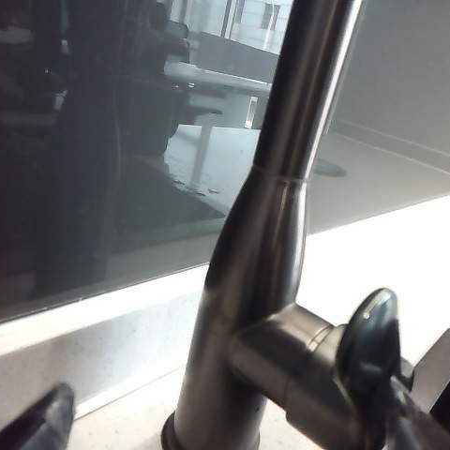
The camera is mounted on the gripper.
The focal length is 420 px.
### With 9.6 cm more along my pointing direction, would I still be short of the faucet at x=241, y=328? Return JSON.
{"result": false}

